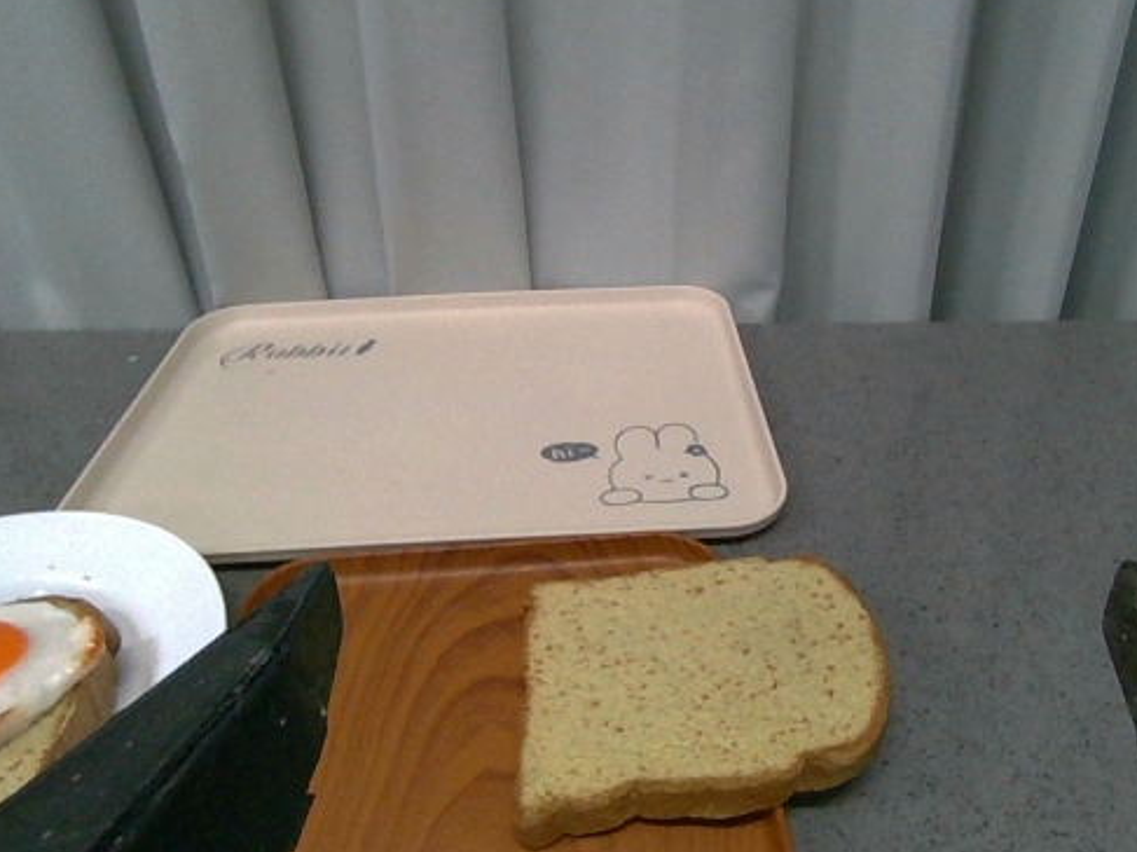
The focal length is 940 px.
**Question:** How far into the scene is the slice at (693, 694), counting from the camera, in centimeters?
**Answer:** about 35.4 cm

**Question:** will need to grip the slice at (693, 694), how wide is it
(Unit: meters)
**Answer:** about 0.139 m

